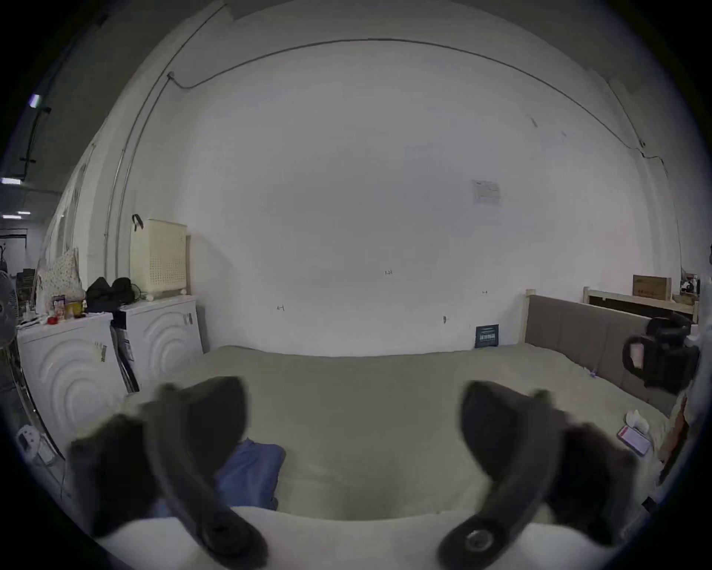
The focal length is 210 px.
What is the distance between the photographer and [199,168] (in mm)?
1179

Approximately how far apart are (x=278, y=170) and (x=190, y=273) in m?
0.968

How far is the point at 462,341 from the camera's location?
1.158 meters

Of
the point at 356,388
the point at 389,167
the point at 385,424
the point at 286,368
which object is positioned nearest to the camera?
the point at 385,424

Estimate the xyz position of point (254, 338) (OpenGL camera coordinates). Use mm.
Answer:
(-656, -341, -1229)

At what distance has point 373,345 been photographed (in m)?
1.185

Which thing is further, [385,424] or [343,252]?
[343,252]

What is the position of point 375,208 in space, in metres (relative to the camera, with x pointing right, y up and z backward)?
(0.110, 0.442, -1.143)

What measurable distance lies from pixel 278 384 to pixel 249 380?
5.74 inches

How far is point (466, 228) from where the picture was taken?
3.660 feet

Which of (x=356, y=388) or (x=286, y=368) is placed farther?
(x=286, y=368)

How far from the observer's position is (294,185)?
1159mm

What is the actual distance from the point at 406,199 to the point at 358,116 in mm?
682

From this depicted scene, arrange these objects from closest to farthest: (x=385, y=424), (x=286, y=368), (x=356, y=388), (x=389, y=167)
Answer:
(x=385, y=424) → (x=356, y=388) → (x=286, y=368) → (x=389, y=167)

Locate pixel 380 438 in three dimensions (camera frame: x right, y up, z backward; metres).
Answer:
(0.066, -0.425, -0.484)

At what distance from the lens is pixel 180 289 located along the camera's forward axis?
1110 mm

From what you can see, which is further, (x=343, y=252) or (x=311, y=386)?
(x=343, y=252)

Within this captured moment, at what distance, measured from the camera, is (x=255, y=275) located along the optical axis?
1.206m

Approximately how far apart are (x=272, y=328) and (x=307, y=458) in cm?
91.8

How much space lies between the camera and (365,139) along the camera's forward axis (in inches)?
43.88

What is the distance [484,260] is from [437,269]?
1.056ft

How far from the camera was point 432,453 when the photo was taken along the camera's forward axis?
406 millimetres

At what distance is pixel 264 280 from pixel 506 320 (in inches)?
61.15
